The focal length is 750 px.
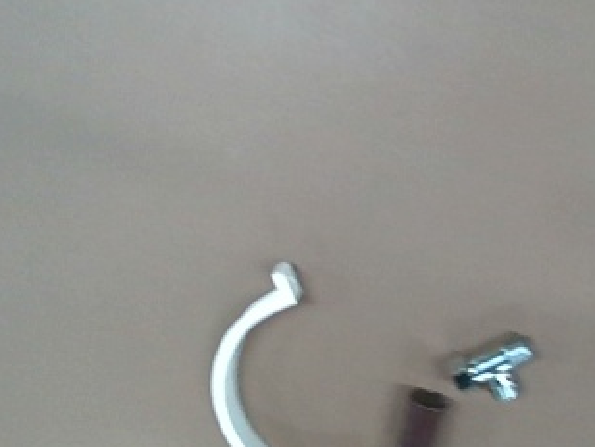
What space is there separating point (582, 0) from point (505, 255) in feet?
0.598

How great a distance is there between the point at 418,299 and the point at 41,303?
0.301m

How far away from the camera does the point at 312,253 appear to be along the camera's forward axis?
0.559 m

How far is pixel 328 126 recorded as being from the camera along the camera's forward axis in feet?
1.769

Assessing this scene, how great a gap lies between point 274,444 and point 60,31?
1.151 ft

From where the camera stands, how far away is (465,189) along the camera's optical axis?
519 mm

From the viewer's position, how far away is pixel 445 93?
51.1 centimetres

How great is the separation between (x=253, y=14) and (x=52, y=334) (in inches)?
11.82

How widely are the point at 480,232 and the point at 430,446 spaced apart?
161 millimetres

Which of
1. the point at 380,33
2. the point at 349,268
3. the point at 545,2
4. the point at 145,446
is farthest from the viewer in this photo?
the point at 145,446

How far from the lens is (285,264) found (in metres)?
0.563

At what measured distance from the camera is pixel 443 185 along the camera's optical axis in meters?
0.523

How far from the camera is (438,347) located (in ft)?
1.787

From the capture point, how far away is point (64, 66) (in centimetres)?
58.7

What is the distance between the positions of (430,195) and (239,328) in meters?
0.173

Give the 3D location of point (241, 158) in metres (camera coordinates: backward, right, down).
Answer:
(-0.561, -0.039, -0.047)

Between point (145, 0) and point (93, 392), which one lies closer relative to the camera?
point (145, 0)

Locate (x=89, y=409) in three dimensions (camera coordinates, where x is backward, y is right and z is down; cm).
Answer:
(-63.4, -16.4, 15.0)

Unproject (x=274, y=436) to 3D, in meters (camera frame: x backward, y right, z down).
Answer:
(-0.594, -0.016, 0.166)

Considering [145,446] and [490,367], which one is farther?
[145,446]

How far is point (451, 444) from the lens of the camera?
55.5 cm

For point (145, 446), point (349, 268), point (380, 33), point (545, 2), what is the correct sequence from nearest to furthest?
point (545, 2), point (380, 33), point (349, 268), point (145, 446)
